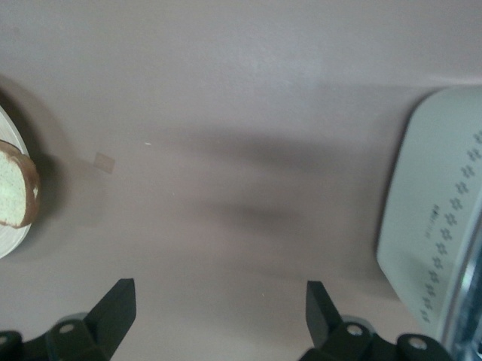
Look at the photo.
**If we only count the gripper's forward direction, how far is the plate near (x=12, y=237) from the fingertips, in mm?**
252

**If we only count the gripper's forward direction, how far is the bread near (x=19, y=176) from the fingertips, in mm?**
209

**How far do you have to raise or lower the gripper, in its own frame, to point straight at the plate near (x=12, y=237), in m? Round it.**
0.05 down

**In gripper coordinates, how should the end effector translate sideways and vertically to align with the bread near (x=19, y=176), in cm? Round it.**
27 left and 4 up

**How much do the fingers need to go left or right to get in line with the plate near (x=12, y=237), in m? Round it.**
0.32 left

